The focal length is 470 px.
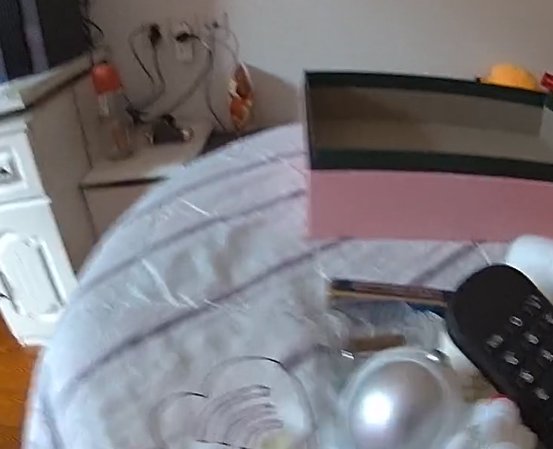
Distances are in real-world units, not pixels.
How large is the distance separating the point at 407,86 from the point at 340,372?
360mm

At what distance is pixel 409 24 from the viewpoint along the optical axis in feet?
4.134

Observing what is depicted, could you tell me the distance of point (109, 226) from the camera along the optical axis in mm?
1180

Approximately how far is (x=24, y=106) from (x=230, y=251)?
33.38 inches

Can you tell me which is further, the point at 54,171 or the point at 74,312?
the point at 54,171

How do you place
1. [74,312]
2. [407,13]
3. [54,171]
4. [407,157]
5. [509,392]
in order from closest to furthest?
[509,392], [74,312], [407,157], [54,171], [407,13]

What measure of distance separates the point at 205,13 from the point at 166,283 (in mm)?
1236

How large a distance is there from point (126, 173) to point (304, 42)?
0.637 meters

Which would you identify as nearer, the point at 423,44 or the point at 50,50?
the point at 50,50

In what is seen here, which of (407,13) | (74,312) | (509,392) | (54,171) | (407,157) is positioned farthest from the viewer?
(407,13)

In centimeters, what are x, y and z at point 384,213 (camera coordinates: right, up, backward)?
(6.4, 0.8, -27.2)

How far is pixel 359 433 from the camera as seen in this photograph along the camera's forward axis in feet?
0.446

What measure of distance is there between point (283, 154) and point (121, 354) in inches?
10.05

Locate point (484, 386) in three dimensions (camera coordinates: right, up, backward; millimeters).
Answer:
(72, -53, -141)

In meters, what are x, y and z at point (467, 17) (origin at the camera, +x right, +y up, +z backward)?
(0.566, 0.652, -1.231)

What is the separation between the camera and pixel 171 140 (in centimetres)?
126.0

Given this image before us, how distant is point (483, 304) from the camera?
15.0 cm

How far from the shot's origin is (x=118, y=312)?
219mm

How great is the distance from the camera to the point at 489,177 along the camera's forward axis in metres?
0.257

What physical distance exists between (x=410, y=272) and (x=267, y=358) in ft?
0.334

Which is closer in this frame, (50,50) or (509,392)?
(509,392)

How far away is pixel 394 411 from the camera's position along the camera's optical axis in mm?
131

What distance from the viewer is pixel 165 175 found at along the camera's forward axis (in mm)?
1106
